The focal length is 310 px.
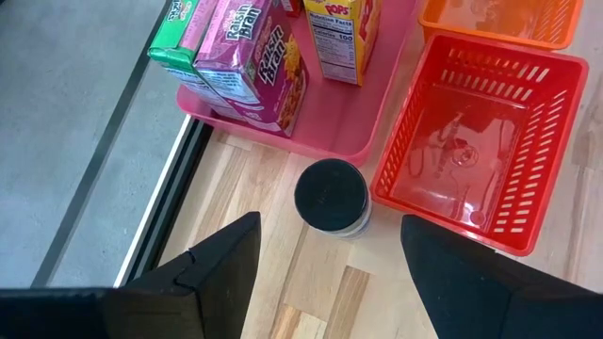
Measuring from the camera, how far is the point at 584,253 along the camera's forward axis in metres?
0.238

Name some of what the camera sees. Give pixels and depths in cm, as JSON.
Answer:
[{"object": "dark-lidded jar", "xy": [331, 196], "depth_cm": 18.2}, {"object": "red basket", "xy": [480, 161], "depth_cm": 27.0}]

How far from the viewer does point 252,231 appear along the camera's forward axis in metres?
0.093

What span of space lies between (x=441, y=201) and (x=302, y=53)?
8.37 inches

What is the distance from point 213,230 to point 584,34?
15.70 inches

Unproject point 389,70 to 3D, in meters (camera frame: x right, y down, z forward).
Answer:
(0.088, -0.106, 0.313)

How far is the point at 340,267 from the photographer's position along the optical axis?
0.277 metres

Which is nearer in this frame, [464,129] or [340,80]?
[464,129]

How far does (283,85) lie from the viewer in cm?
26.5

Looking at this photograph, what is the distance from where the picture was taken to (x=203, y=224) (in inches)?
12.47

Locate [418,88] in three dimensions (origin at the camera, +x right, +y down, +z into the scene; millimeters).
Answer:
(98, -73, 260)

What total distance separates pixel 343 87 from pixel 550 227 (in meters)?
0.222

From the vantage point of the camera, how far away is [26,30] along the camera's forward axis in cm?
175.2

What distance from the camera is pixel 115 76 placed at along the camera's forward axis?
149.7cm

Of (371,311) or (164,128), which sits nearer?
(371,311)

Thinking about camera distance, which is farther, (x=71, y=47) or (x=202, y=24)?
(x=71, y=47)

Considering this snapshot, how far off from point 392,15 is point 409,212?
22.1cm

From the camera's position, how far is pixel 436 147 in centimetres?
28.2
